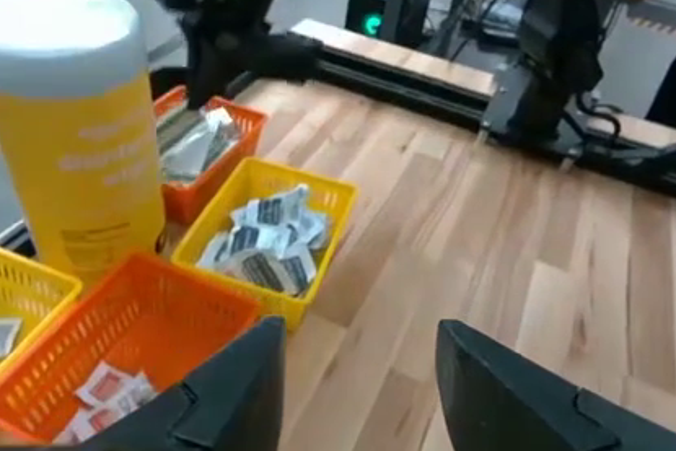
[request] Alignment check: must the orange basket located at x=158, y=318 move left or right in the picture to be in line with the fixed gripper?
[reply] right
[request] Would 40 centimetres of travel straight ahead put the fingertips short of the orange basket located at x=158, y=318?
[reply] no
